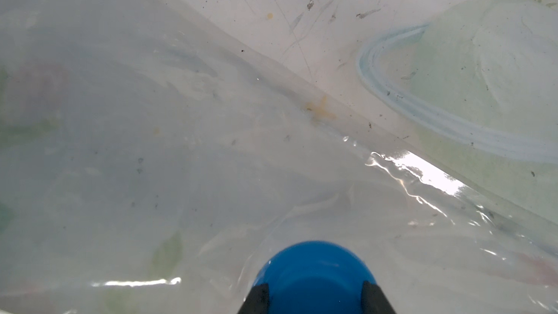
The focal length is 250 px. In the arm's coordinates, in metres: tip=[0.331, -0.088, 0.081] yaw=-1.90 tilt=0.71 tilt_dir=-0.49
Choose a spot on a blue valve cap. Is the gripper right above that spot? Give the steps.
Blue valve cap: pixel (315, 272)
Going straight down, the gripper lands at: (315, 285)
Offset right in the image ≈ -0.002 m
Offset up in the image ≈ 0.008 m
Image right, in the arm's axes = (cos(yaw), sin(yaw)) = (cos(-1.90), sin(-1.90)) = (-0.323, -0.946)
Image up, in the arm's axes = (-sin(yaw), cos(yaw)) = (0.946, -0.323)
Move = offset right × image right + offset up × image up = -0.002 × (-0.323, -0.946) + 0.008 × (0.946, -0.323) = (0.008, -0.001) m
New position = tip + move = (0.331, -0.088) + (0.008, -0.001) = (0.339, -0.089) m
Length of the move = √(0.008² + (-0.001)²) = 0.008 m
Lined up (within 0.02 m)? 0.008 < 0.02, so yes
